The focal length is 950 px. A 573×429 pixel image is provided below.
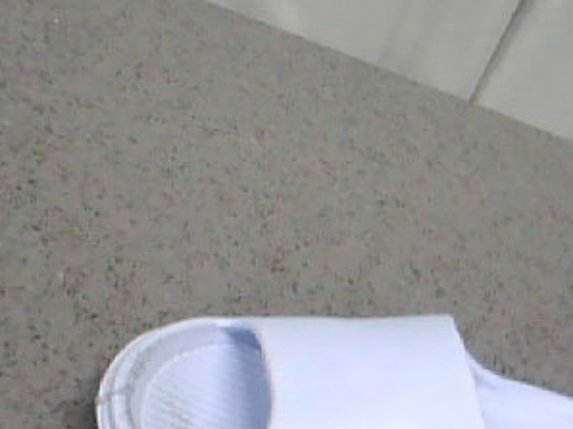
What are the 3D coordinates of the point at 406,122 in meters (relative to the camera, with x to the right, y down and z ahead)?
(0.075, -0.058, 0.595)

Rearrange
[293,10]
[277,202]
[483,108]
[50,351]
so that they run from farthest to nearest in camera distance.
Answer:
[483,108]
[293,10]
[277,202]
[50,351]

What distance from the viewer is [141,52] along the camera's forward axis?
0.529m

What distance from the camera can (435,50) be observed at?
641 millimetres

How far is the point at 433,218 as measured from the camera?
1.706 feet

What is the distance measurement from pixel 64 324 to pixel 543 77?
1.350 ft

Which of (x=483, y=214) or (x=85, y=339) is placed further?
(x=483, y=214)

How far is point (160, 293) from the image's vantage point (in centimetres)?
39.2

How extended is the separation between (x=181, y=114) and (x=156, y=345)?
0.195 m

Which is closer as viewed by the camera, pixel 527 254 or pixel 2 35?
pixel 2 35

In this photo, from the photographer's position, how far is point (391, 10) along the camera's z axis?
62.3 centimetres

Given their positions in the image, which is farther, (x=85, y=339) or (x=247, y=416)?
(x=85, y=339)

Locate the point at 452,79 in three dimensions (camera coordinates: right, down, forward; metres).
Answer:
(0.115, -0.093, 0.652)

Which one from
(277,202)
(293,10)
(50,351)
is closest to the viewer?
(50,351)

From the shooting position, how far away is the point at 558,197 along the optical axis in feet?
1.975

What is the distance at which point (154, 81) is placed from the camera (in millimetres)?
512

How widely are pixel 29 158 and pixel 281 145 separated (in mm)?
139

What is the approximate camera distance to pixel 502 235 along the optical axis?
1.759ft

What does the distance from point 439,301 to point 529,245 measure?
0.346ft

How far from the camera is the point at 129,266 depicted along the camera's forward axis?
0.397 metres

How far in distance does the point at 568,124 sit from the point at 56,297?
1.418 feet

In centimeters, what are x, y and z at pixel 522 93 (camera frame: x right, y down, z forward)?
(16.5, -8.6, 65.8)

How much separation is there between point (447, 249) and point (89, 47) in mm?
212
